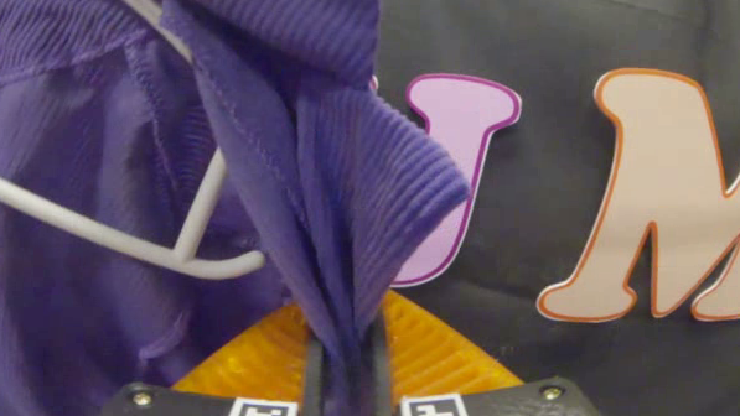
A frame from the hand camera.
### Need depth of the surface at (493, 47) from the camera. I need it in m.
0.379 m

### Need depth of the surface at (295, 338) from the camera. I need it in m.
0.114 m

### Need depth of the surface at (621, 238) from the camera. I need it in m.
0.347 m

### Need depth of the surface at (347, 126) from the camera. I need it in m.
0.102 m

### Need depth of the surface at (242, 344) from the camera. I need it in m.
0.109 m

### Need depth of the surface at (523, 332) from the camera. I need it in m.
0.404 m

